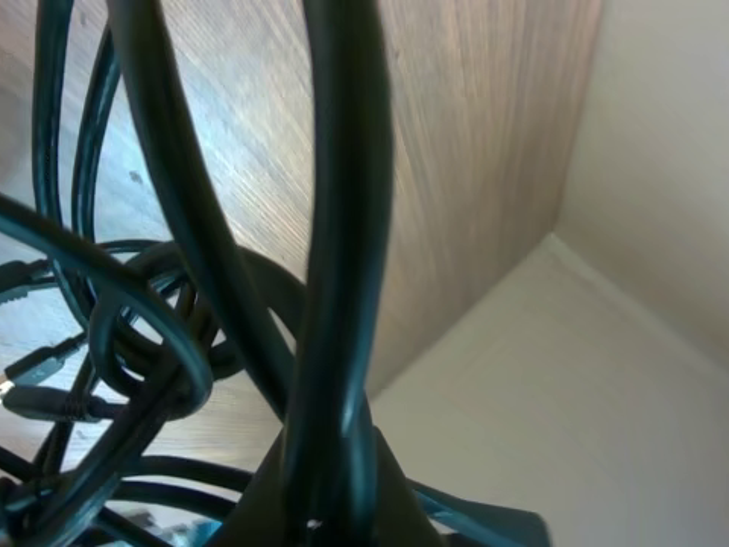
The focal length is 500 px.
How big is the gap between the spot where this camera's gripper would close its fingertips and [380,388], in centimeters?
84.9

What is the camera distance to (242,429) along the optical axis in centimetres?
59.9

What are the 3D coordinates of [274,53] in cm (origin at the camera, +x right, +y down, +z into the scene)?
(-4.8, -11.6, 25.7)

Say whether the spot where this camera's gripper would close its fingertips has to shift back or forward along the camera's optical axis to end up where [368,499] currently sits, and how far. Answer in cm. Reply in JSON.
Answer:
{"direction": "back", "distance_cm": 2.8}

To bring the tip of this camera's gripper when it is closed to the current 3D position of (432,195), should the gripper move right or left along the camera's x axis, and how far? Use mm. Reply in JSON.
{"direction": "right", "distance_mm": 74}

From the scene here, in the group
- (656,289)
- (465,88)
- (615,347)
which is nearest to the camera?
(465,88)

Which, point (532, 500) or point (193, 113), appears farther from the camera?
point (532, 500)

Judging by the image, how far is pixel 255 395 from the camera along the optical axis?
1.825 ft

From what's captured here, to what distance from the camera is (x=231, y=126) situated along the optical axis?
0.27 metres

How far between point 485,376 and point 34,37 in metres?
0.88

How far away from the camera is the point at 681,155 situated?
1.806 ft

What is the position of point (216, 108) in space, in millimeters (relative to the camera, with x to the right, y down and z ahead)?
(-79, -87, 256)

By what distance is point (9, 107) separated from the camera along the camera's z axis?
187mm

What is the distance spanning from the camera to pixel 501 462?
882 millimetres

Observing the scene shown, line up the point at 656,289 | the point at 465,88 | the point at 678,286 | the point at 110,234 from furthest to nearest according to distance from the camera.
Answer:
the point at 656,289 → the point at 678,286 → the point at 465,88 → the point at 110,234

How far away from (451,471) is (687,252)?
1.702 ft

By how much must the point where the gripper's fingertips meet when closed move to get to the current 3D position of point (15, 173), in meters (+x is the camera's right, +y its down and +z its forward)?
(-0.147, -0.078, 0.111)

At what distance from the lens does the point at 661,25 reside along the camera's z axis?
1.454ft

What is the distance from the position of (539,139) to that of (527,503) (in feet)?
2.02

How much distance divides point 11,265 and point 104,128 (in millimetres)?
70

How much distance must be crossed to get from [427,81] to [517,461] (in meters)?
0.73

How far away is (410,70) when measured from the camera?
344 millimetres

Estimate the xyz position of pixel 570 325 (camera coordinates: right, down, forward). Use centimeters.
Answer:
(37.3, 9.6, 91.9)

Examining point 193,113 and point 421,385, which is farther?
point 421,385

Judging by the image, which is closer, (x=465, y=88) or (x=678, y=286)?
(x=465, y=88)

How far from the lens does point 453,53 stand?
0.36 m

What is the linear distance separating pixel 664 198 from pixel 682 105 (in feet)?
0.54
